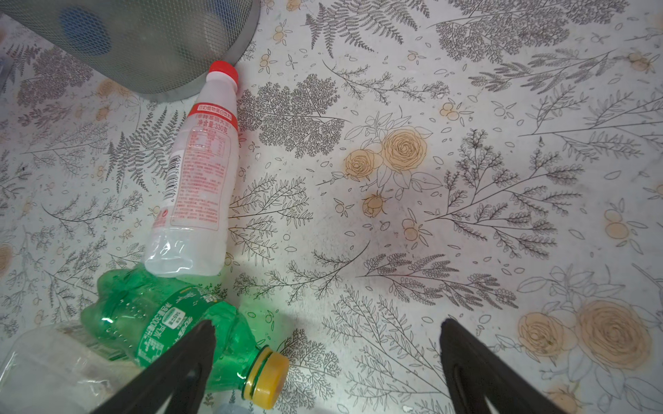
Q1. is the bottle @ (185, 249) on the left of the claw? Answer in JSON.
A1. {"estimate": true}

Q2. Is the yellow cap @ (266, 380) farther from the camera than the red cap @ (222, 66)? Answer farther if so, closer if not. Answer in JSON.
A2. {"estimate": "closer"}

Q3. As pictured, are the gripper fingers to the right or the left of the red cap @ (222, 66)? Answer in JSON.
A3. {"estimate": "right"}

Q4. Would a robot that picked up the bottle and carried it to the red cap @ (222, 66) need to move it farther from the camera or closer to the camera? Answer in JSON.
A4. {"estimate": "farther"}

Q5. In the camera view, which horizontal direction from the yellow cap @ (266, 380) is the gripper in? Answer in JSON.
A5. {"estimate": "right"}

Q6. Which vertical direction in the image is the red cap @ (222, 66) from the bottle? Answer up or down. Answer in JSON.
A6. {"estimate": "up"}

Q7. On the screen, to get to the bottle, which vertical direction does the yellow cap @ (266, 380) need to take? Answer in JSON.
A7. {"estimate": "up"}

